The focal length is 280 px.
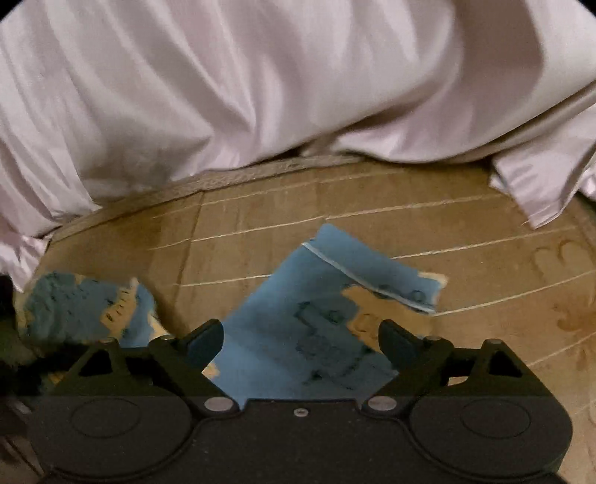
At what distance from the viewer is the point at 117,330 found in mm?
241

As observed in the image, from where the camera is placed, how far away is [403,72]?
0.694 ft

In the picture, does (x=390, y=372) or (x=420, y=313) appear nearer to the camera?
(x=390, y=372)

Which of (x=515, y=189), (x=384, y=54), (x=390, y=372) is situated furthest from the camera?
(x=515, y=189)

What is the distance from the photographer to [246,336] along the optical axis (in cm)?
22.1

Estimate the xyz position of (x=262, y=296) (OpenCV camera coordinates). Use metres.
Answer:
(-0.036, 0.036, 0.242)

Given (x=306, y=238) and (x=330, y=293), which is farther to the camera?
(x=306, y=238)

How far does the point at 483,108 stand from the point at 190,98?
1.121 feet

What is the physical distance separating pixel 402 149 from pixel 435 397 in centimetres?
29.5

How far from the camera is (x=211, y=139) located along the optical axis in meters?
0.36

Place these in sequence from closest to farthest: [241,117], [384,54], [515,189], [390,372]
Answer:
1. [390,372]
2. [384,54]
3. [515,189]
4. [241,117]

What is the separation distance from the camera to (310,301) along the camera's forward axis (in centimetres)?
22.9

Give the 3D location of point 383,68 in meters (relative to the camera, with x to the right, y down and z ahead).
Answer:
(0.079, -0.184, 0.216)

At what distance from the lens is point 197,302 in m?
0.26

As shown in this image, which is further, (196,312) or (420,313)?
(196,312)

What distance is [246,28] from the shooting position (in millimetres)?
220

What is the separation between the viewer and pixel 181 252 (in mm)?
307

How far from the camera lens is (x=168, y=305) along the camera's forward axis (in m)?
0.26

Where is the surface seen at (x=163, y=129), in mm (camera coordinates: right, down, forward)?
(-201, -183, 330)

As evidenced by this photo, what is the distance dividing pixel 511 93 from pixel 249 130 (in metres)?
0.31

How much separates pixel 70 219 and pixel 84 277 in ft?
0.95

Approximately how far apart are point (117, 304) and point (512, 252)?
0.43 metres

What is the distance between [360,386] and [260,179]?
0.933 feet
